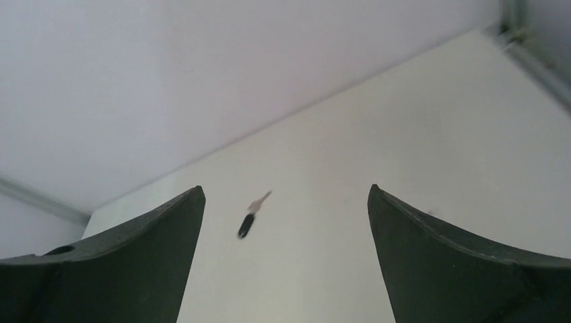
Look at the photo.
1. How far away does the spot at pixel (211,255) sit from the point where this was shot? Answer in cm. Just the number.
53.4
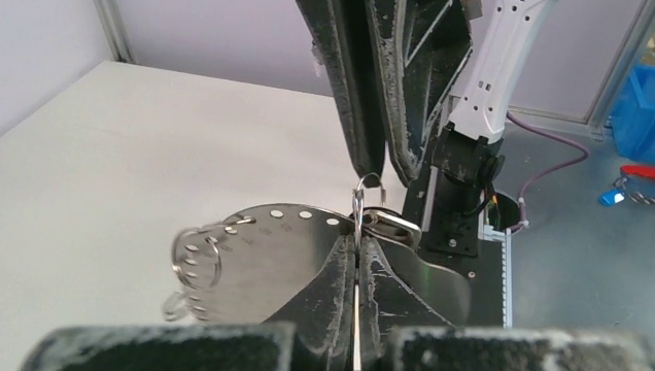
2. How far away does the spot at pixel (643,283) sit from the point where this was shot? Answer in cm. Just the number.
56.2
